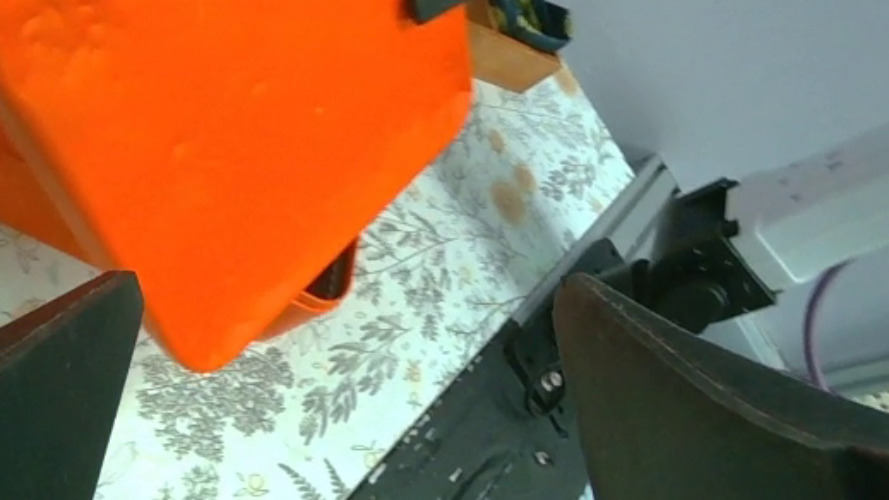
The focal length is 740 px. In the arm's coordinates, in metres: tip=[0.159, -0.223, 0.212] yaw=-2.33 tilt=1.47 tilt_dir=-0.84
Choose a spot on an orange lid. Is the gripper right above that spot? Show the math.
Orange lid: pixel (225, 98)
Going straight down, the gripper lands at: (27, 466)
Gap right in the picture ≈ -0.002 m
Gap up in the picture ≈ 0.089 m
Picture right, in the arm's axes = (cos(yaw), sin(yaw)) = (cos(-2.33), sin(-2.33)) = (-0.688, -0.725)
Picture up, in the arm's axes = (-sin(yaw), cos(yaw)) = (0.725, -0.688)
Move = gap right × picture right + gap up × picture up = -0.002 × (-0.688, -0.725) + 0.089 × (0.725, -0.688) = (0.066, -0.060) m
New position = tip + move = (0.159, -0.223) + (0.066, -0.060) = (0.225, -0.283) m
Length of the move = √(0.066² + (-0.060)²) = 0.089 m
Lined up (within 0.02 m)? 0.089 ≥ 0.02, so no
